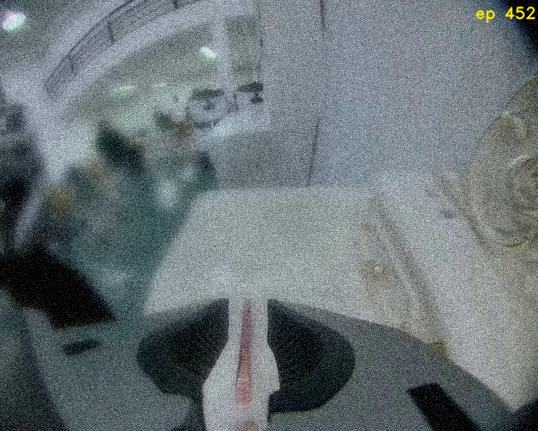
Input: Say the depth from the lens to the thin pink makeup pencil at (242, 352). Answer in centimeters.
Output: 11.4
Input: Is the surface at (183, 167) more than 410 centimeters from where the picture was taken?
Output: nope
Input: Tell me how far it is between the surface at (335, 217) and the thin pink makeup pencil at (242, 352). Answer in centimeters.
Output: 24.2
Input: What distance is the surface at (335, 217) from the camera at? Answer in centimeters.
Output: 25.6
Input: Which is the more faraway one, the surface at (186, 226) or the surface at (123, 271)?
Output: surface at (123, 271)
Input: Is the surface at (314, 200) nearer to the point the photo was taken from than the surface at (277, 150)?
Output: yep
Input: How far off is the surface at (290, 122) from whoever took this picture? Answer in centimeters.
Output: 68.8
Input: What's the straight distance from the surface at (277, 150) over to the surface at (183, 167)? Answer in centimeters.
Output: 214.0
